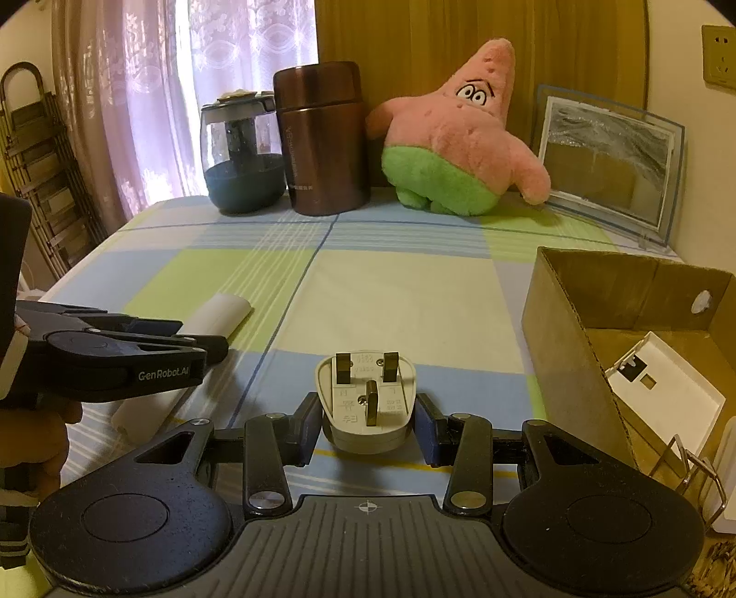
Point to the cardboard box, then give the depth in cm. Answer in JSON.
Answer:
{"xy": [571, 350], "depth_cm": 14.1}

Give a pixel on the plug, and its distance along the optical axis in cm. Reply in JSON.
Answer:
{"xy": [366, 400], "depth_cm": 12.9}

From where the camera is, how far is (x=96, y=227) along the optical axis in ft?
5.300

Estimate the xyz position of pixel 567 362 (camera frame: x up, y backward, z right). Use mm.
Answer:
(-21, -146, 98)

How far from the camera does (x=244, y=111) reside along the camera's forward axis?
371 millimetres

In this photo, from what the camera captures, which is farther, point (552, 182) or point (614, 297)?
point (552, 182)

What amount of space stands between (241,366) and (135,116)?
1.733 metres

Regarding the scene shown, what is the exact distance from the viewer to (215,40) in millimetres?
972

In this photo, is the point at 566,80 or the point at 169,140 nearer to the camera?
the point at 566,80

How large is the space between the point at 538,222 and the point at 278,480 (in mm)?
417

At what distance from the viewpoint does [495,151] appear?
326 millimetres

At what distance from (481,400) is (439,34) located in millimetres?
460

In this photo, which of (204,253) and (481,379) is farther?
(204,253)

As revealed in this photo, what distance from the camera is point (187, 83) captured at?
1.083m

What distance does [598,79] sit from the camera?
0.324 meters

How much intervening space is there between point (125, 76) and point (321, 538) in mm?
1935

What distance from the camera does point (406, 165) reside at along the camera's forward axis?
367 mm

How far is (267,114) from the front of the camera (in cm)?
39.0

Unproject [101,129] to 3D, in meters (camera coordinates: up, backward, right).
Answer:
(1.005, -1.207, -1.402)
